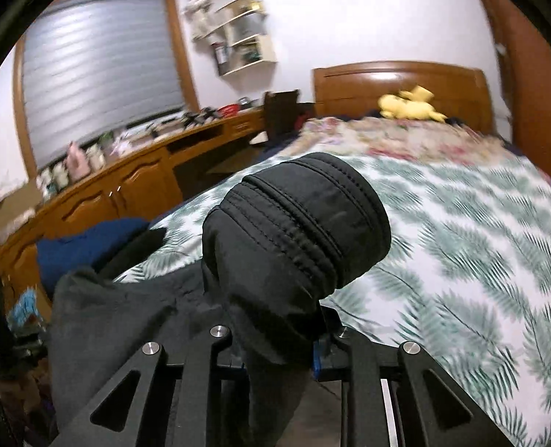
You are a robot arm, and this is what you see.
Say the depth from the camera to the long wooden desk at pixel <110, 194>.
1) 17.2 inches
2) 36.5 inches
2
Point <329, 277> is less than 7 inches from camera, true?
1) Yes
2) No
1
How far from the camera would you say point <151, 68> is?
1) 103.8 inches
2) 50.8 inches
2
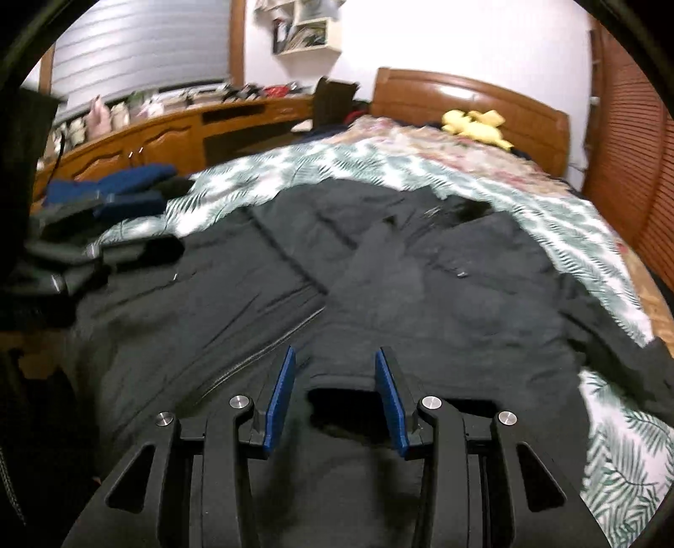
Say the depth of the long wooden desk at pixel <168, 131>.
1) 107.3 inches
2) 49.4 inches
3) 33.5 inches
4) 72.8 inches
3
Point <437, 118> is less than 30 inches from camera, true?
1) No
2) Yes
1
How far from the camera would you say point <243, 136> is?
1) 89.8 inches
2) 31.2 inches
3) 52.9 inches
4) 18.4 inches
3
